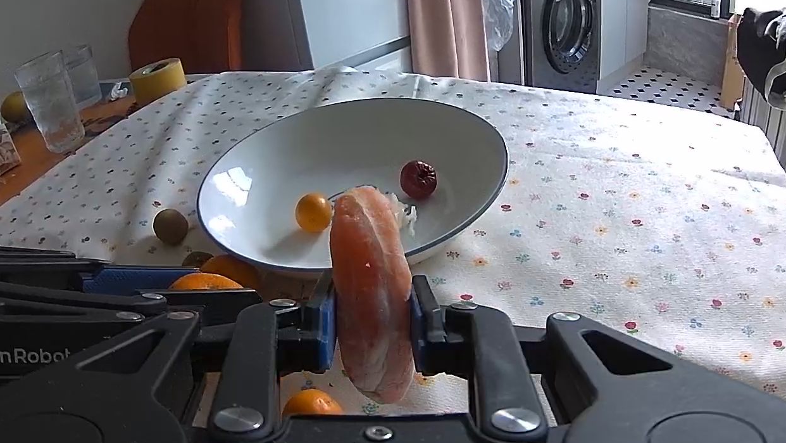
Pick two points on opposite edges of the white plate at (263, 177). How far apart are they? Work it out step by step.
Physical size ~ 19.8 cm
Opposite edges: (197, 209), (509, 161)
Size in pixels = sqrt((509 - 197)**2 + (209 - 161)**2) = 316 px
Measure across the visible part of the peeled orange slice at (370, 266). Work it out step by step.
Physical size ~ 6.3 cm
Opposite edges: (363, 186), (383, 403)
Size in pixels = sqrt((383 - 363)**2 + (403 - 186)**2) = 218 px
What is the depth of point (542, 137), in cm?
38.0
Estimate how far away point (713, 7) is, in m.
1.939
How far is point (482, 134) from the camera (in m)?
0.327
